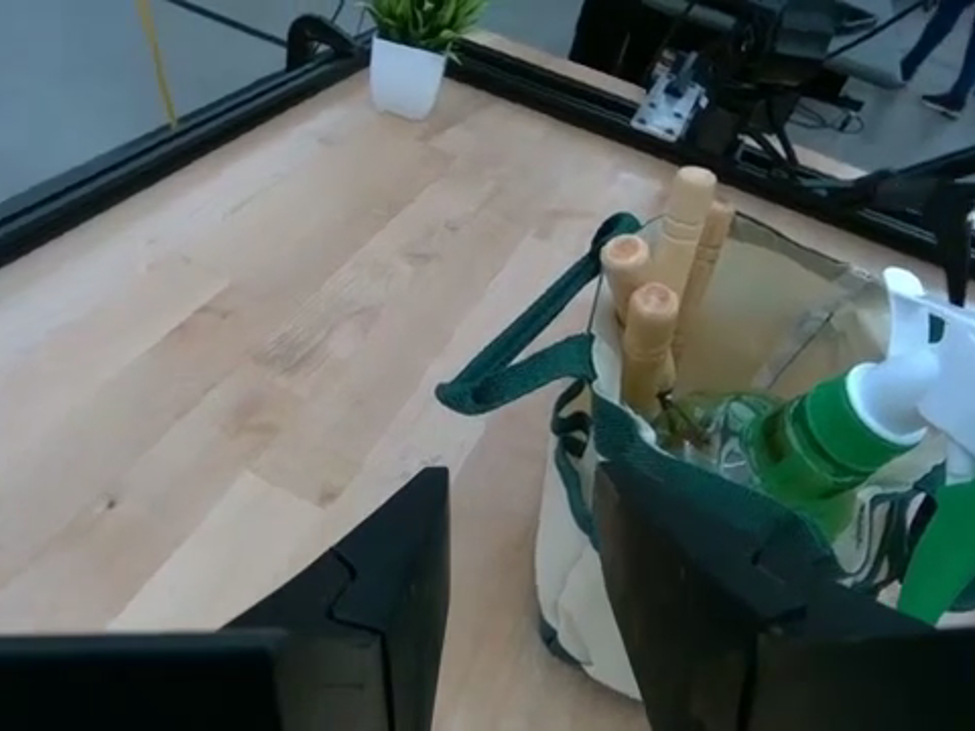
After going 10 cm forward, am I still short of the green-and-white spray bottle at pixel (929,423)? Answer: No.
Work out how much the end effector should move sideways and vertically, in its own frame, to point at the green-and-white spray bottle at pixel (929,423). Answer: 12.6 cm right and 2.3 cm down.
